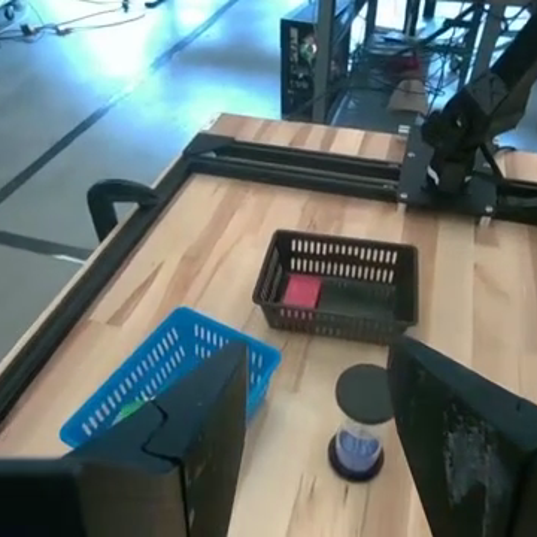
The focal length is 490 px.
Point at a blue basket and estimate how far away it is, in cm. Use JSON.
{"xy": [188, 336], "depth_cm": 45.8}
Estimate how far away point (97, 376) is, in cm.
46.4
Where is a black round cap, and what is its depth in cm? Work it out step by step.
Pixel: (363, 400)
Edges: (358, 364), (367, 423)
Apparent size = √((367 - 358)² + (423 - 364)²) = 60 px
Physical size ≈ 4.3 cm
Depth = focal length × physical size / apparent size = 490 × 4.3 / 60 = 35.1 cm
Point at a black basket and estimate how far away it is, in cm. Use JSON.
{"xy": [367, 269], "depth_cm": 53.4}
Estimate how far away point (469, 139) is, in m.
0.57
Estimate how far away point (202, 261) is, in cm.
57.9
